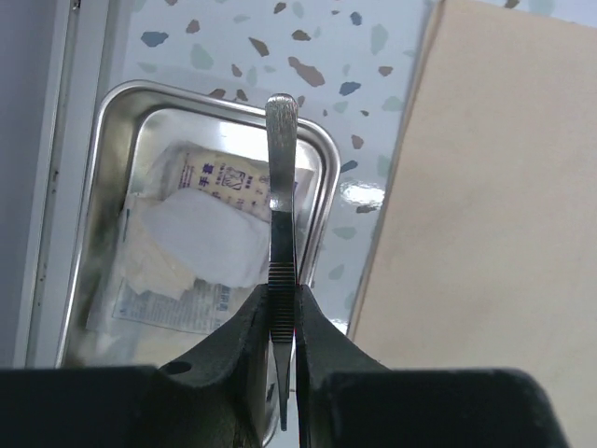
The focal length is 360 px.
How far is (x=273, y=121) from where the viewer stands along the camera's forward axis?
4.76 inches

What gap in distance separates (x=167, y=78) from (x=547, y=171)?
29.2cm

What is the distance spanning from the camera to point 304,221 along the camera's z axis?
27.4 centimetres

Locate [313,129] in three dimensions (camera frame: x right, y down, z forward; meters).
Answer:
(0.006, -0.061, 0.228)

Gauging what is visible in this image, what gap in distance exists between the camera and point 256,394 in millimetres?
92

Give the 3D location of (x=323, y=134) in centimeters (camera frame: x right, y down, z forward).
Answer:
(1.2, -5.8, 22.8)

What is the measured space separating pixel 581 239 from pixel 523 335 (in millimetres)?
86

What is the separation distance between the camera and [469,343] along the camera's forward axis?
287 mm

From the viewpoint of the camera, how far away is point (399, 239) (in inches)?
10.94

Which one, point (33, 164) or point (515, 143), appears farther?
point (33, 164)

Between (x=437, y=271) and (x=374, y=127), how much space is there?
0.120 m

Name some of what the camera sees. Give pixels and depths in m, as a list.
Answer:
- steel tray (104, 188): 0.251 m

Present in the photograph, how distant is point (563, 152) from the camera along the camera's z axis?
0.269 meters

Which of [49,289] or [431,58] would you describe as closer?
[431,58]

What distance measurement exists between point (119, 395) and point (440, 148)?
275 mm

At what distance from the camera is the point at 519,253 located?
27.8 cm

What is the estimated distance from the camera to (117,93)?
0.735 feet
